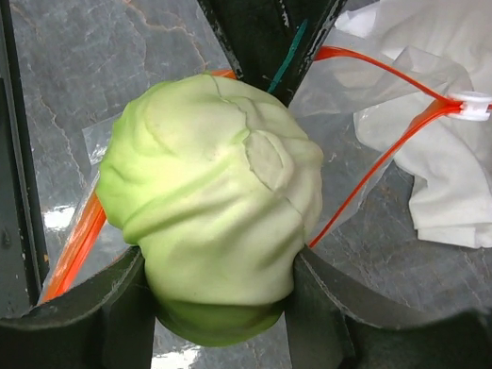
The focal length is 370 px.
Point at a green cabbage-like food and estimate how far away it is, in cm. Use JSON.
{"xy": [211, 169], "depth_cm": 10.0}
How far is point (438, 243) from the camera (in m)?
0.323
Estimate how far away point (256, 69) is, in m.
0.137
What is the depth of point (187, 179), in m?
0.101
